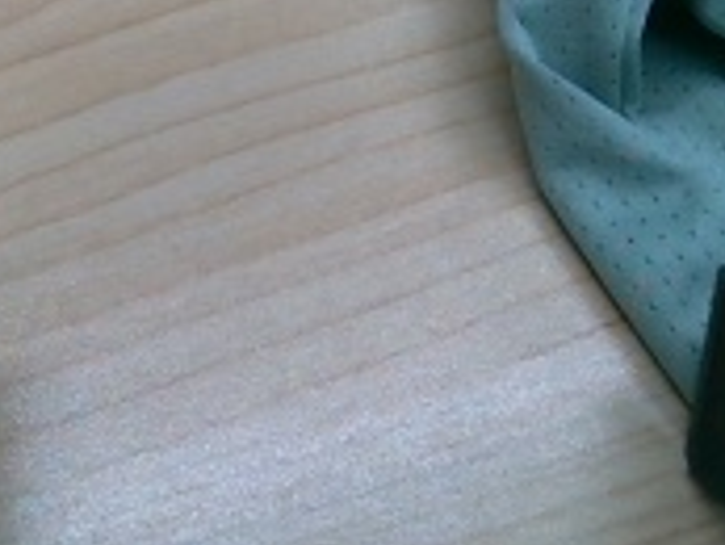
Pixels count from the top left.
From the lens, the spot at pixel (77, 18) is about 127 millimeters away.
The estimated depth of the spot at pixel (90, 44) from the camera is 125 millimeters.
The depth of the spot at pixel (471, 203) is 120 millimeters.
